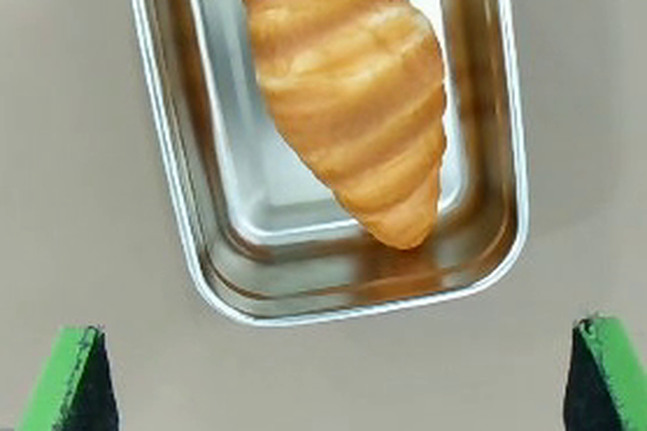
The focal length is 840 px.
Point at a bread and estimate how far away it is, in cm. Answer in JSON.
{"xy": [350, 71], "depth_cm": 29.6}
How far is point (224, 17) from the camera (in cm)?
33.4
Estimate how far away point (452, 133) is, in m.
0.347
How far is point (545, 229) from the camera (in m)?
0.361
